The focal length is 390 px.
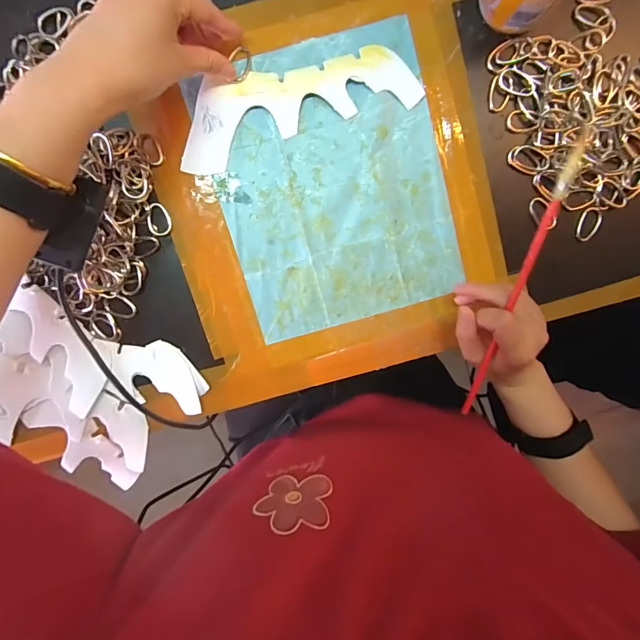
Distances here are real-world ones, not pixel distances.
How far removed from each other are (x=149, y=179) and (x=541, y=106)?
0.360m

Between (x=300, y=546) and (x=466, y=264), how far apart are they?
272 mm

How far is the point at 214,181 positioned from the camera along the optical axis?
348mm

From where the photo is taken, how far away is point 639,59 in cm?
32.1

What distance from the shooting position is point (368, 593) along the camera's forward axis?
200 mm

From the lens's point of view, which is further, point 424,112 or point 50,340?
point 50,340

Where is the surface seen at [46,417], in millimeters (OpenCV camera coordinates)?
(-253, 87, 390)

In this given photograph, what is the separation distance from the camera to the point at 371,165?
34.2 cm

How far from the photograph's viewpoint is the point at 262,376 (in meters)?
0.383

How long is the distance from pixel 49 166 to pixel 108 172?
101 millimetres

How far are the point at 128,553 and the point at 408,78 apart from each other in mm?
412

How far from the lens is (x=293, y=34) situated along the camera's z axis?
0.322m

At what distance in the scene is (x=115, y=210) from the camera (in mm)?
341

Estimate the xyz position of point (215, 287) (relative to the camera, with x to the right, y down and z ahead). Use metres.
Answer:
(-0.096, -0.033, 0.367)

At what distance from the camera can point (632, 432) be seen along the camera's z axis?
1278mm

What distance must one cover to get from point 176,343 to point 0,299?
0.138m

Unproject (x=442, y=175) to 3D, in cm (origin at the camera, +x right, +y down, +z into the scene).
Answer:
(11.5, -13.7, 34.5)

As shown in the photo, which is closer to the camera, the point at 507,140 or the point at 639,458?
the point at 507,140

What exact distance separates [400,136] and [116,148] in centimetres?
24.7

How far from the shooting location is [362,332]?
1.230ft

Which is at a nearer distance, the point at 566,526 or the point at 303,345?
the point at 566,526

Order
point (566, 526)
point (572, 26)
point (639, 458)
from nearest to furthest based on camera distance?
1. point (566, 526)
2. point (572, 26)
3. point (639, 458)

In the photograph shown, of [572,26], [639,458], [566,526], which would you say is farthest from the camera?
[639,458]
